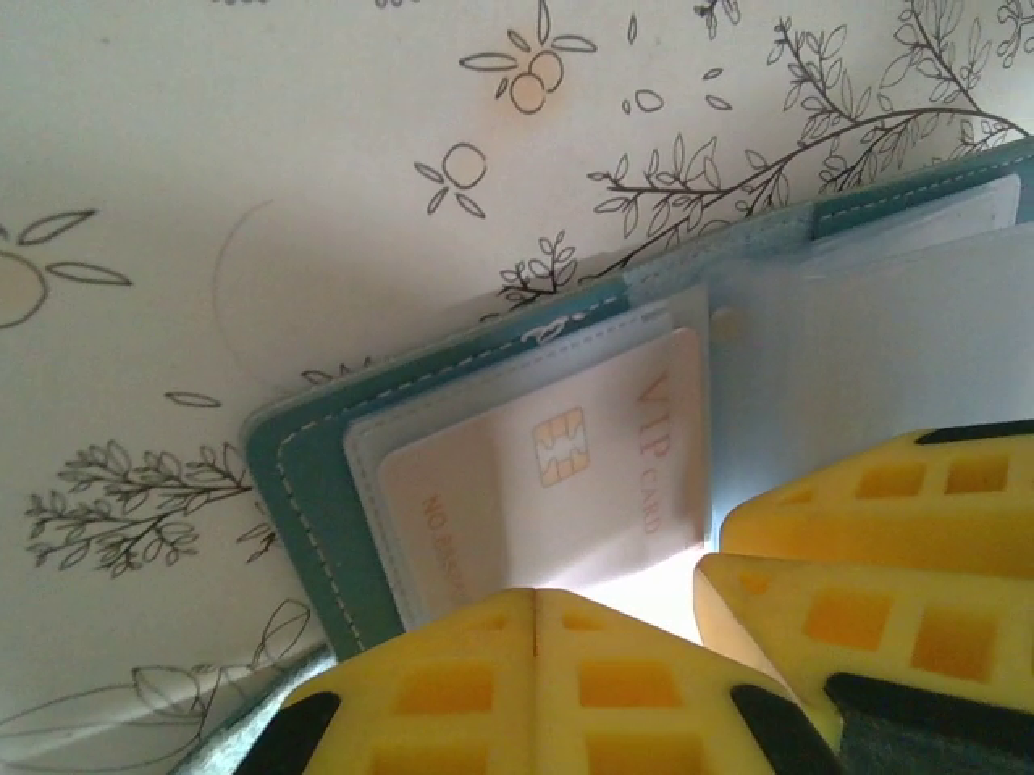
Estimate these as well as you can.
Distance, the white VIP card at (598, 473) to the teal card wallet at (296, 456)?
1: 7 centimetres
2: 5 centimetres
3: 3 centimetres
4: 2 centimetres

2

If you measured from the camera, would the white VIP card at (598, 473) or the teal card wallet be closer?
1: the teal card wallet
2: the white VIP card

1

